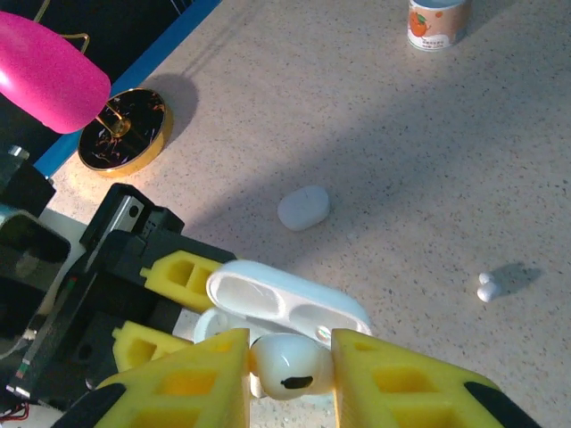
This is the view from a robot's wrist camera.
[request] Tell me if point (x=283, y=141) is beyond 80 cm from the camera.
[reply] nope
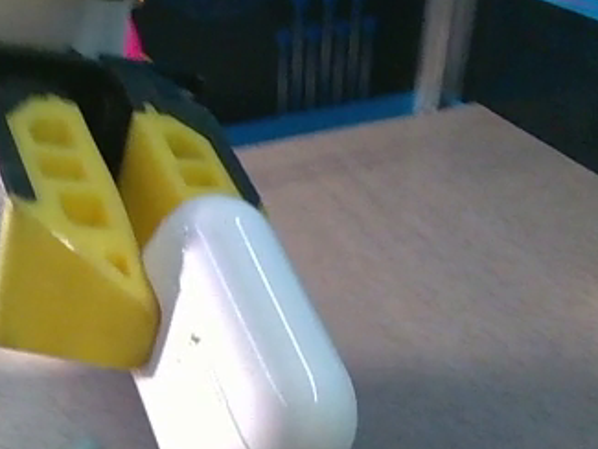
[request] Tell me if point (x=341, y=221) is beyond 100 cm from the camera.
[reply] nope
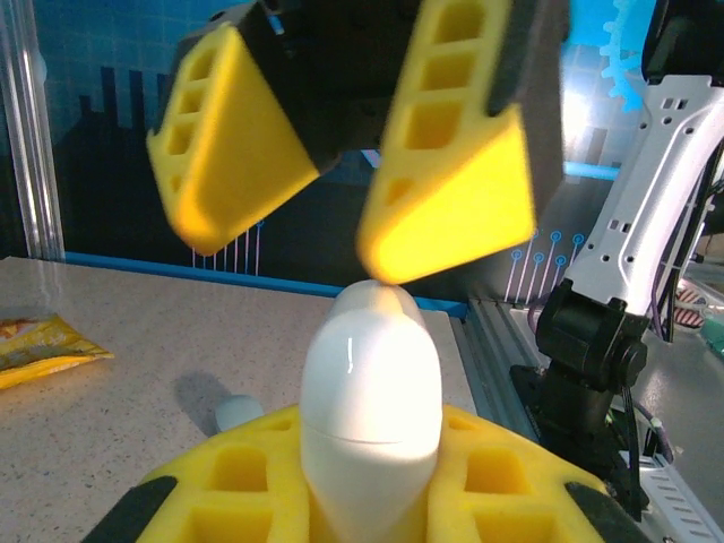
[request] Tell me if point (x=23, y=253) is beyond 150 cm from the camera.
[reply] nope
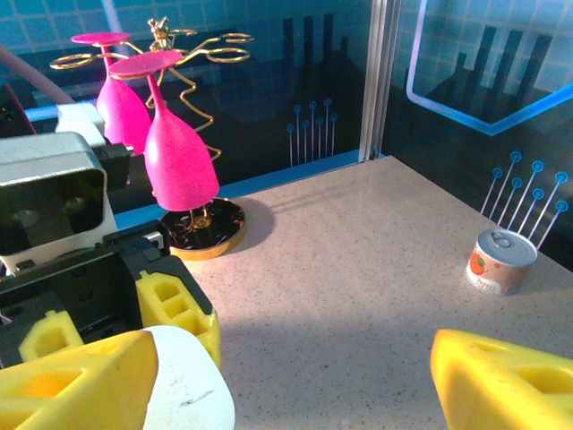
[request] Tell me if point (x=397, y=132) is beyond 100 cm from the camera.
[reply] nope
